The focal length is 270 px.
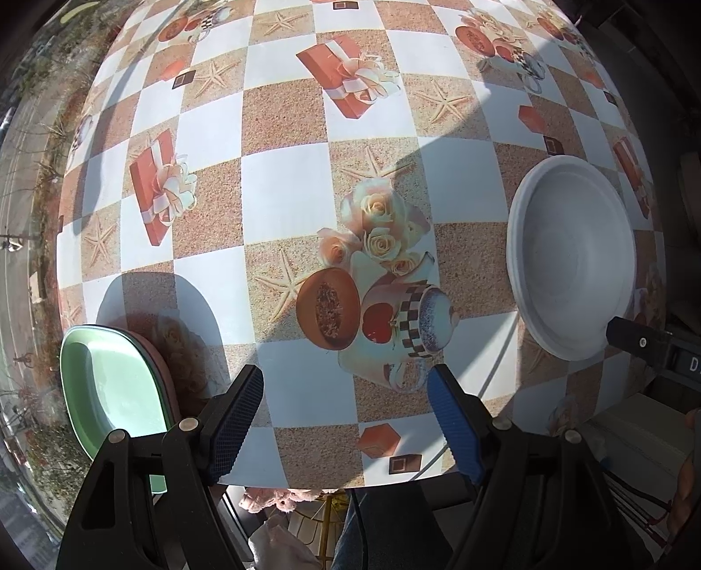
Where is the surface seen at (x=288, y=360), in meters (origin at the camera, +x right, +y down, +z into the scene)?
(-0.046, 0.057, 0.197)

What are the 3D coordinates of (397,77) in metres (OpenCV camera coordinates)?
(0.043, -0.189, 0.193)

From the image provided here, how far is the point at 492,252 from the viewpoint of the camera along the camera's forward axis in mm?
198

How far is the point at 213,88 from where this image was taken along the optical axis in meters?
0.19

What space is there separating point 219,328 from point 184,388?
0.07m

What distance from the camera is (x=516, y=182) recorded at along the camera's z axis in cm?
19.7

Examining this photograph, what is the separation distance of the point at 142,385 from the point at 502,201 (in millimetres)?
359

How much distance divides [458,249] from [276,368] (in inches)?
6.53

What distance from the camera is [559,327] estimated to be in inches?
6.86

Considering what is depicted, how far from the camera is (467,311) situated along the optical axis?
199 millimetres

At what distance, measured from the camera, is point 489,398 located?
200mm

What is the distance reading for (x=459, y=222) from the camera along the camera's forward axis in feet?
0.65

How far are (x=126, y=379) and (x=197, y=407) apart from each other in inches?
3.39

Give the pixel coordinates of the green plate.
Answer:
(114, 386)

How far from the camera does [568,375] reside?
202mm
